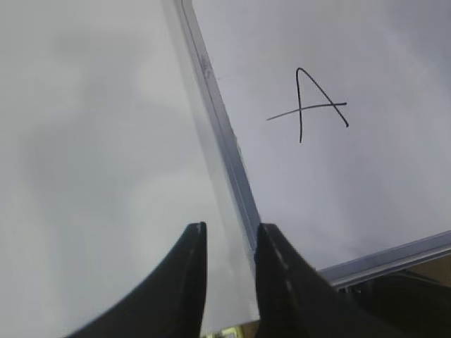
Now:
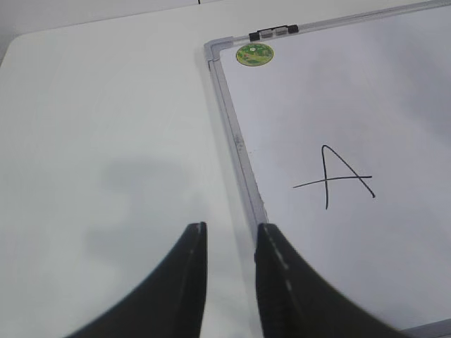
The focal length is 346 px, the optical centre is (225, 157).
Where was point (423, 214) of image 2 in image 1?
[393, 142]
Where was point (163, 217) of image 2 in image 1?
[132, 159]
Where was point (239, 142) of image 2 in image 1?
[207, 67]
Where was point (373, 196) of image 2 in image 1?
[347, 125]
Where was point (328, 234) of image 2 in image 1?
[302, 168]
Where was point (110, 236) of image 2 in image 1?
[78, 183]
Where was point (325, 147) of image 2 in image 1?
[299, 70]
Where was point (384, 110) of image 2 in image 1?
[363, 22]
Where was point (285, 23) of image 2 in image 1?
out of view
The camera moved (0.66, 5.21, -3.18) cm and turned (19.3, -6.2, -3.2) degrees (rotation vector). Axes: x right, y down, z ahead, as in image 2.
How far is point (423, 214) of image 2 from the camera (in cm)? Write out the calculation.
Same point in image 1: (393, 142)
Lens distortion: small
Without the rotation = (393, 142) rotated by (-19.3, 6.2, 3.2) degrees = (450, 277)
Parallax in y = 277 - 214 = 63 px
Pixels from centre = 277 - 157 = 120 px
Depth = (focal length * move down - pixels from centre * move ahead) / parallax = (346 * 5.21 - 120 * (-3.18)) / 63 = (1802.66 - (-381.6)) / 63 = 2184.26 / 63 = 34.7 cm
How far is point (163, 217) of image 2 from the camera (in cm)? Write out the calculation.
Same point in image 1: (132, 159)
Lens distortion: small
Without the rotation = (132, 159) rotated by (-19.3, 6.2, 3.2) degrees = (164, 274)
Parallax in y = 274 - 217 = 57 px
Pixels from centre = 274 - 157 = 117 px
Depth = (focal length * move down - pixels from centre * move ahead) / parallax = (346 * 5.21 - 117 * (-3.18)) / 57 = (1802.66 - (-372.06)) / 57 = 2174.72 / 57 = 38.2 cm
